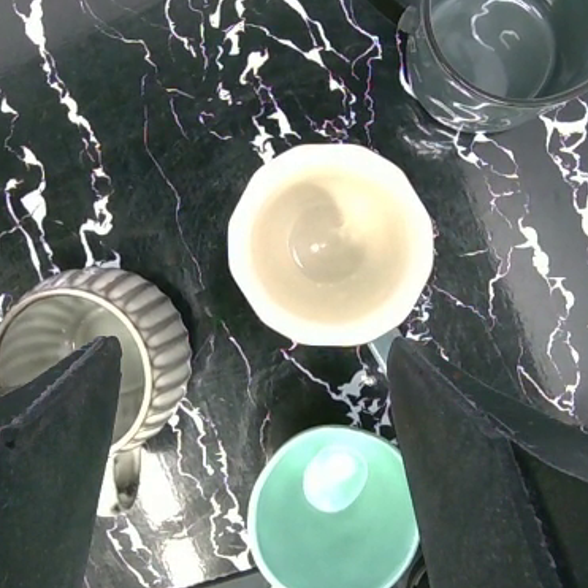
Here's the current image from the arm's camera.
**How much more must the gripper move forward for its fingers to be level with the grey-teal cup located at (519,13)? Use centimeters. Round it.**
about 25 cm

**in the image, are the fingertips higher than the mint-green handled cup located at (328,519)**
yes

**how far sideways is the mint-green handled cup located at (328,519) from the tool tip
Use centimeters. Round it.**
right 4 cm

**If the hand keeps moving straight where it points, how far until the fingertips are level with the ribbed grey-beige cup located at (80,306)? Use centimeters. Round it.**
about 11 cm

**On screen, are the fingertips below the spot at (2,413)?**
no

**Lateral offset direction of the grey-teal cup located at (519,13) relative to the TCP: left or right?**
right

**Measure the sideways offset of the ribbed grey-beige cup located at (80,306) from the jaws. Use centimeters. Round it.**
left 9 cm

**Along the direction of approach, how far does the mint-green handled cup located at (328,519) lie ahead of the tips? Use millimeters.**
about 43 mm

